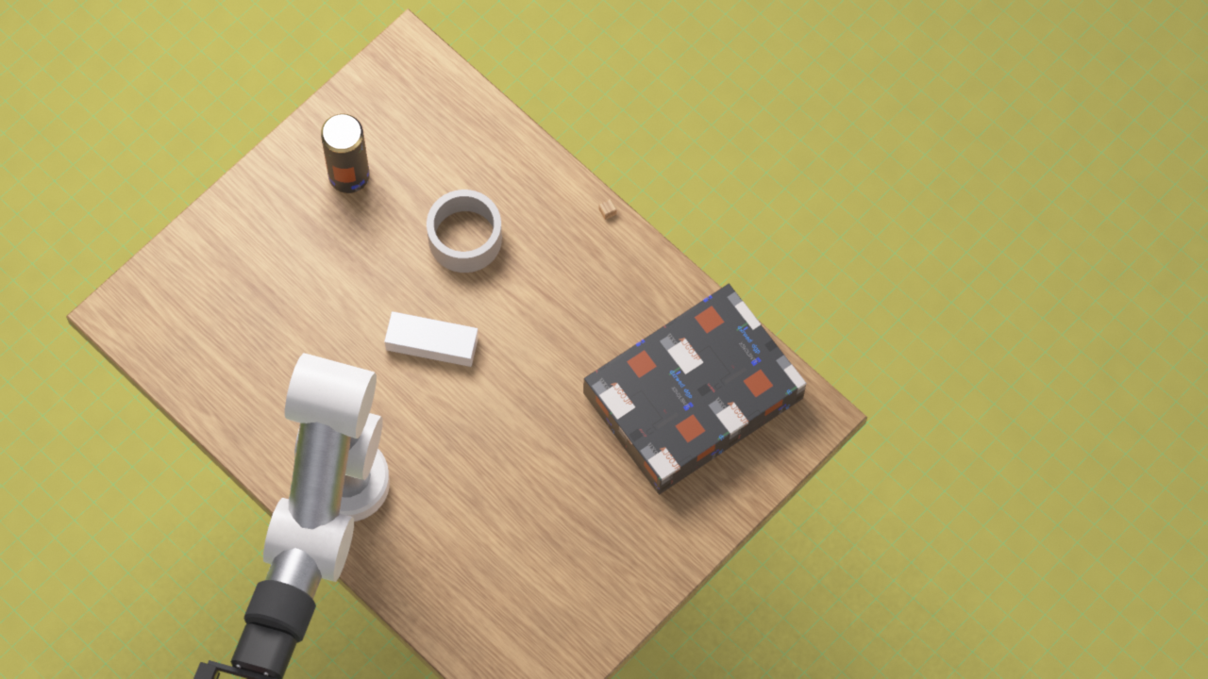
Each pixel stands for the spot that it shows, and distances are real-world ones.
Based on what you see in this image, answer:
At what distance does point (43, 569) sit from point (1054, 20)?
5.930ft

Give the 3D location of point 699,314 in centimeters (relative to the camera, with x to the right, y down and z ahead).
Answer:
(11.8, -3.1, 389.9)

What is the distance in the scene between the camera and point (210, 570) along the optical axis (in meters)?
4.704

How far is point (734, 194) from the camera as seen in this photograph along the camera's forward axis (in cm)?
493.0

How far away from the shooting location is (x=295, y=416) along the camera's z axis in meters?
3.572

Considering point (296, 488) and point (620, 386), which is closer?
point (296, 488)

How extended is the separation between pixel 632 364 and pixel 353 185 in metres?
0.434

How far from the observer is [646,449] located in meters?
3.835

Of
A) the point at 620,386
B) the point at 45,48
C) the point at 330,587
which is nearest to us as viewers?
the point at 620,386

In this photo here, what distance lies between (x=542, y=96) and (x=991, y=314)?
0.787 m

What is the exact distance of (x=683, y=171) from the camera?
4.944 meters

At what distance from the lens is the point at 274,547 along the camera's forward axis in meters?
3.610

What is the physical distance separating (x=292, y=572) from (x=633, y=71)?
162.5cm

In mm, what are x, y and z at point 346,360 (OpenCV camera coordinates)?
(-321, 26, 3934)

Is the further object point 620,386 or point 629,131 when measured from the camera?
point 629,131

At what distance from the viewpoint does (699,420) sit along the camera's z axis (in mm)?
3849

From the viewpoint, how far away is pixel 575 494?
3.873 meters
